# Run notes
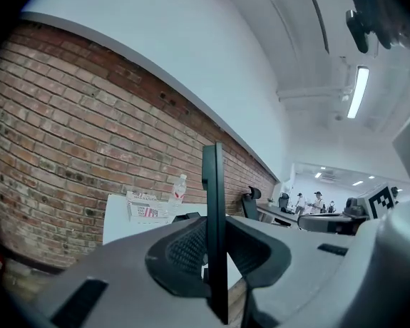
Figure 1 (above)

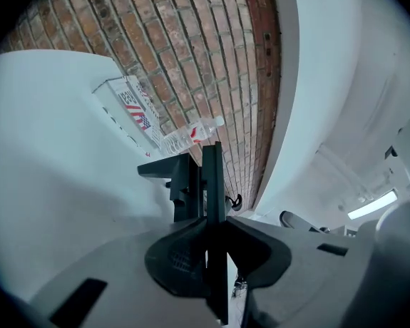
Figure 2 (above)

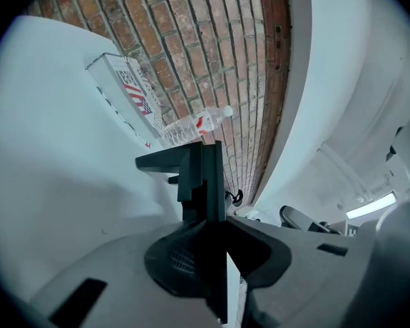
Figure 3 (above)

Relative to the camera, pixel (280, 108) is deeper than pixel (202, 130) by 11 inches.
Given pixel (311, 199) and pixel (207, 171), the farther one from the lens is pixel (311, 199).
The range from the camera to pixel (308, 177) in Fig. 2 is 88 inches.
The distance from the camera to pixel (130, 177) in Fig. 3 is 5 inches.
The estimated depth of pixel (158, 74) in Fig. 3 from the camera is 11 inches.
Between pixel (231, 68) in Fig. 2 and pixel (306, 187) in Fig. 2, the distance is 147 inches.
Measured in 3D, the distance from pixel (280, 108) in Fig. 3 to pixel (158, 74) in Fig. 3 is 29 inches.
